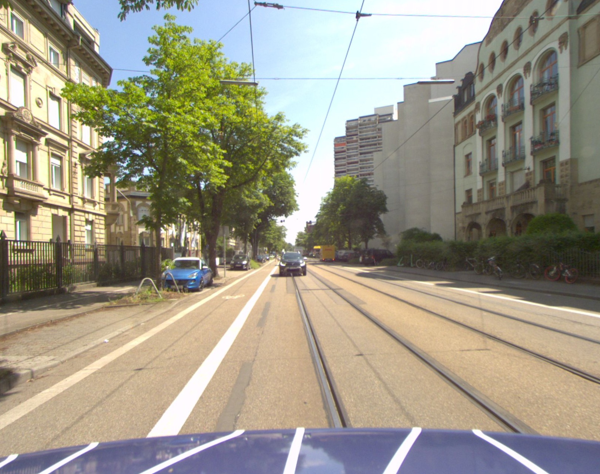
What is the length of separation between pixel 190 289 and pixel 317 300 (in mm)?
5872

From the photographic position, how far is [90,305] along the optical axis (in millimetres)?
11035

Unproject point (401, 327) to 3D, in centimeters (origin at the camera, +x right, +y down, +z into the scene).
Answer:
(216, 193, 720)

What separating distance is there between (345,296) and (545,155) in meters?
19.6

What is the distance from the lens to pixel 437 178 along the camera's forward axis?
138 feet

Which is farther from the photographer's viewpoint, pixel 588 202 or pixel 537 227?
pixel 588 202

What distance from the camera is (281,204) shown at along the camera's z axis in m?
55.0

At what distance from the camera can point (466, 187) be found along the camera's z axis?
33.6 meters

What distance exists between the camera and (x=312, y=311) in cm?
948

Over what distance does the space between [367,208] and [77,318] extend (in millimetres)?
41973

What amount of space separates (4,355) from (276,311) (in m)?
5.90

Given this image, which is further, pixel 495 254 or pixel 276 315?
pixel 495 254

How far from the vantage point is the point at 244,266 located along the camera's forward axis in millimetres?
32861

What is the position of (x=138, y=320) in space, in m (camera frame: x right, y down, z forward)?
(-4.37, 2.26, 9.18)

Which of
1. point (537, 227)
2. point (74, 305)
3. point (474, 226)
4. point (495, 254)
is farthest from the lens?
point (474, 226)

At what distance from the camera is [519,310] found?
29.4 feet

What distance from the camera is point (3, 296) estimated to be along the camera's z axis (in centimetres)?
1039

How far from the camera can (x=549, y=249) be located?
49.5 feet

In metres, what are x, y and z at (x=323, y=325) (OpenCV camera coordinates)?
(0.52, 1.96, 7.44)

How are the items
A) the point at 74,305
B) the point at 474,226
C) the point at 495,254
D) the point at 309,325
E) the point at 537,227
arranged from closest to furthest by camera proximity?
the point at 309,325 < the point at 74,305 < the point at 537,227 < the point at 495,254 < the point at 474,226

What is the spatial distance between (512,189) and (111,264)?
27591mm

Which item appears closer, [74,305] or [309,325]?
[309,325]

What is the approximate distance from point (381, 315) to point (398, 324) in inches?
43.3
